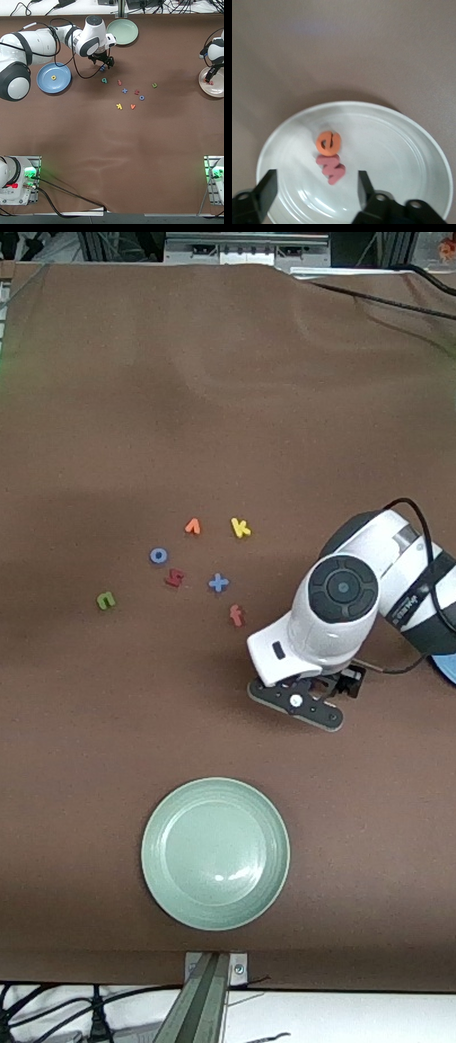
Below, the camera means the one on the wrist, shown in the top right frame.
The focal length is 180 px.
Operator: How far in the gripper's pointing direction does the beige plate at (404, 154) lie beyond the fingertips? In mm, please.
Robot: 21 millimeters.
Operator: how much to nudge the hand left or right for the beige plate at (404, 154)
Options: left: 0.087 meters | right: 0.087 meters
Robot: right: 0.087 meters
